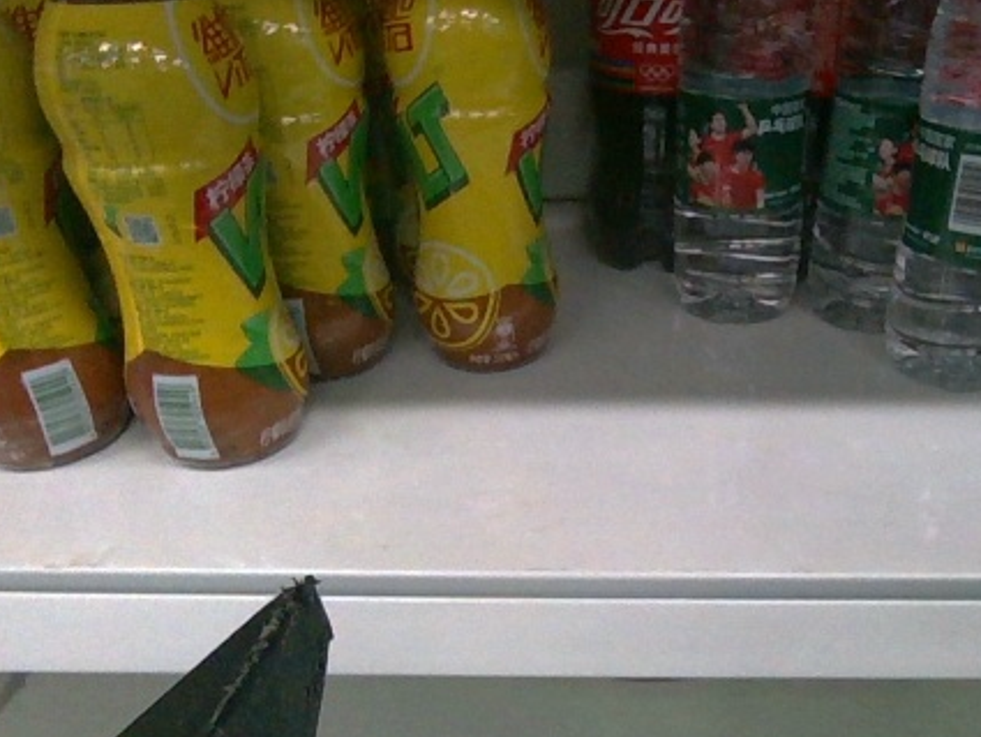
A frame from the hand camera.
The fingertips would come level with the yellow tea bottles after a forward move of 22.6 centimetres.
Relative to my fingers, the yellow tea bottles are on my left.
